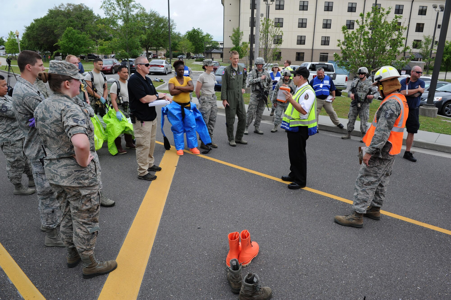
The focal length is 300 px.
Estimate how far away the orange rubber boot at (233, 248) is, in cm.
297.7
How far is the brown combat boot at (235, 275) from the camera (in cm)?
267.4
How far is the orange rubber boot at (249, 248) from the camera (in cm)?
304.1
